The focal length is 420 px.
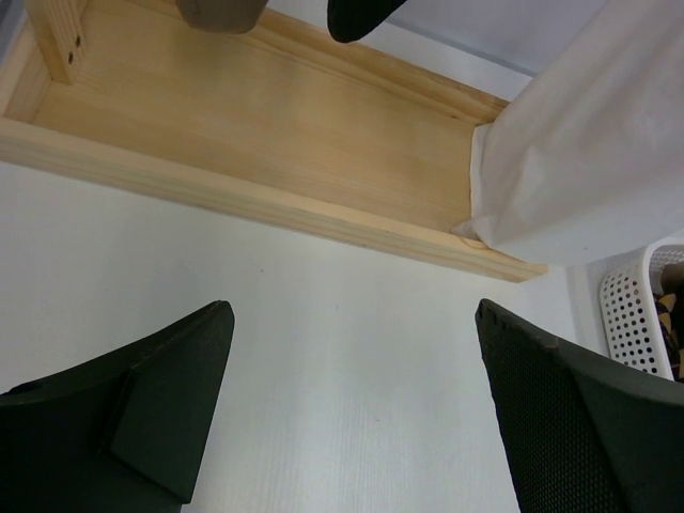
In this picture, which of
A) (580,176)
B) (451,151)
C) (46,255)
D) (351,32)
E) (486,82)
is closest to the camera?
(351,32)

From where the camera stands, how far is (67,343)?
342 millimetres

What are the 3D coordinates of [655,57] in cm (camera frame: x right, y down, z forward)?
(27.2, -17.6, 36.4)

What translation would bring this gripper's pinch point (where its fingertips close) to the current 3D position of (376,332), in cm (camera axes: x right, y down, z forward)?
(3.0, 6.1, 29.3)

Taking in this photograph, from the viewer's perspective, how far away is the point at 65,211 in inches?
14.64

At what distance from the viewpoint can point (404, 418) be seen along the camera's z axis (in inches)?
16.69

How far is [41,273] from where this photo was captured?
35.0 cm

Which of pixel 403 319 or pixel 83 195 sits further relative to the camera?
pixel 403 319

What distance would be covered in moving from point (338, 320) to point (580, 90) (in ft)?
1.142

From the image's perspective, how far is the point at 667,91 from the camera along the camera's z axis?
352 mm

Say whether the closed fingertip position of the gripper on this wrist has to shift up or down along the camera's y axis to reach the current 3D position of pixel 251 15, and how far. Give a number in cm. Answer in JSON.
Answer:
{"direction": "up", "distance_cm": 21.8}

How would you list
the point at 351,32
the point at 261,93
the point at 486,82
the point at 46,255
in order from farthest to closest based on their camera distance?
the point at 486,82 → the point at 261,93 → the point at 46,255 → the point at 351,32

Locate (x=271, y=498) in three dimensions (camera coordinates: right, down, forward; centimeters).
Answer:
(-6.6, 20.9, 35.9)

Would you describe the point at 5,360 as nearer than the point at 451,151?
Yes

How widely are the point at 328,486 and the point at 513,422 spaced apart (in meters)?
0.318

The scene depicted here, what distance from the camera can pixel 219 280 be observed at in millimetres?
401

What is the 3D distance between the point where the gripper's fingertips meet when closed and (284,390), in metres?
0.271

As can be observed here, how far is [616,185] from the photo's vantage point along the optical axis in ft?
1.187

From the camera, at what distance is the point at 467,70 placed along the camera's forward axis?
0.634 meters

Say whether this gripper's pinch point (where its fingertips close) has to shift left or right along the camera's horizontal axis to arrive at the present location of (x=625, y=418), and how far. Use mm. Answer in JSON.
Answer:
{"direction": "right", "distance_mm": 43}

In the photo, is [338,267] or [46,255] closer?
[46,255]

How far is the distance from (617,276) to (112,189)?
1.980 feet

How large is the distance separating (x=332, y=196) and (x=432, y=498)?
12.96 inches

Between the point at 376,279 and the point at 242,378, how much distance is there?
6.91 inches

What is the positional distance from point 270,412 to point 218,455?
5.6 centimetres

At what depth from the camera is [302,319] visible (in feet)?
1.374

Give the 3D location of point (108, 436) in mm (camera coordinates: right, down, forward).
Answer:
(-46, 34, 79)
